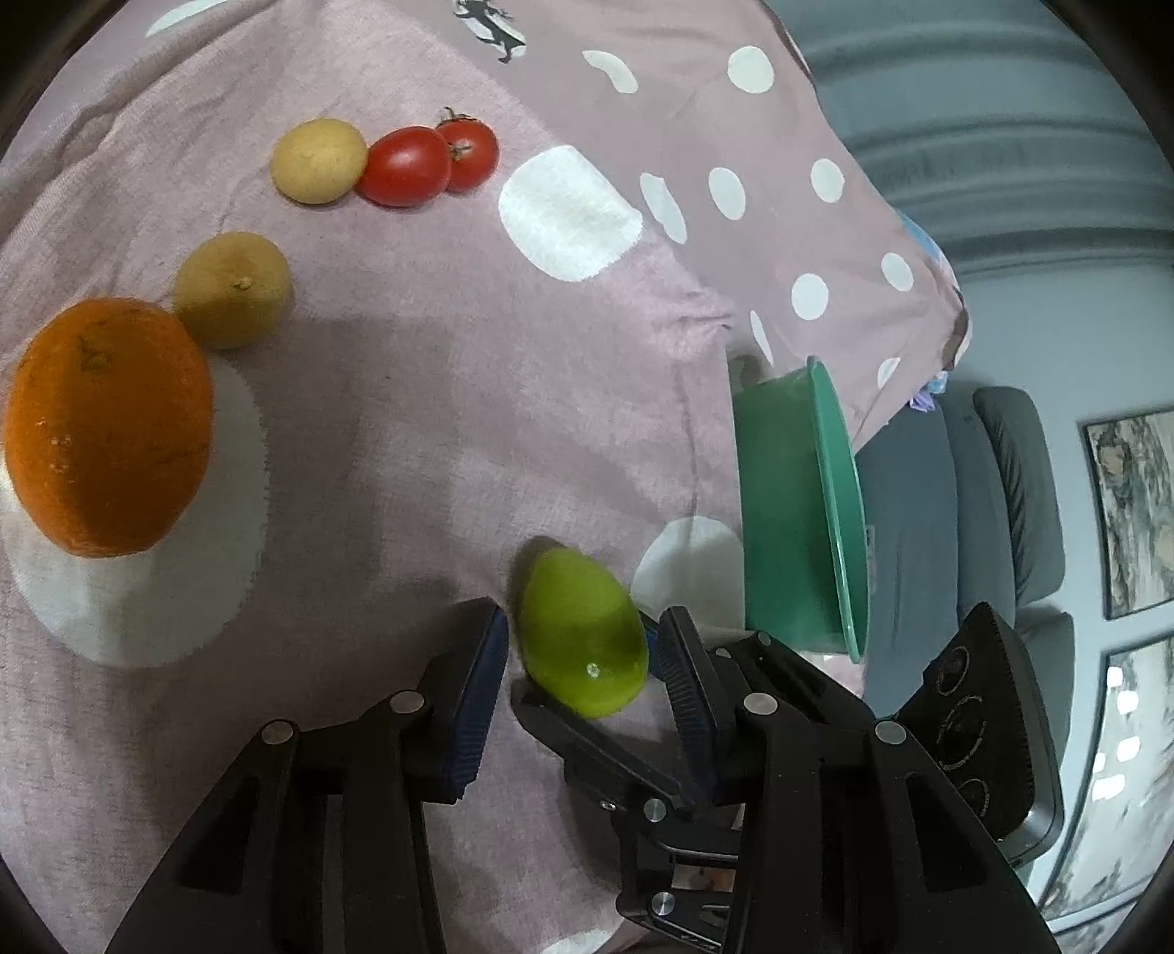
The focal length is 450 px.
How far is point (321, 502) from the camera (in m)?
0.092
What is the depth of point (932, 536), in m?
0.713
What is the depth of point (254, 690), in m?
0.070
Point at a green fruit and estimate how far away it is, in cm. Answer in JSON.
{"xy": [583, 630], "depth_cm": 11.9}
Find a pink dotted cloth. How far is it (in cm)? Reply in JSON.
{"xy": [453, 409], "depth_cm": 12.8}
